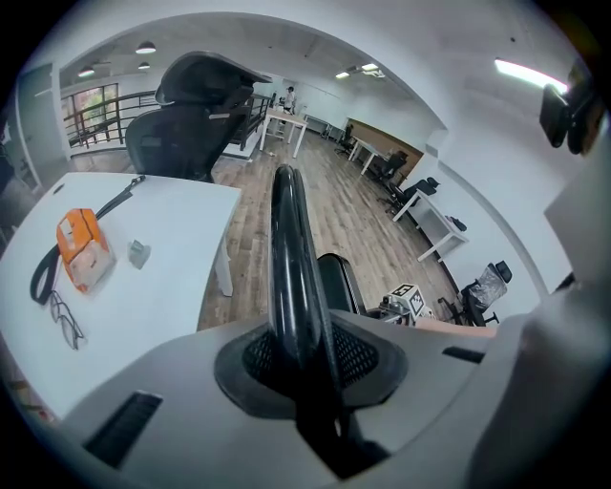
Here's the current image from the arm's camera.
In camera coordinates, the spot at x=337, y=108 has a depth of 15.2 ft.
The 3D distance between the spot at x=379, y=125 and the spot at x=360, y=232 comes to 15.2 ft.
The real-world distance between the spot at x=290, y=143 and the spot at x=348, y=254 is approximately 11.5 ft.
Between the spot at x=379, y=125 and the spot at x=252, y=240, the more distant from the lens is the spot at x=379, y=125.
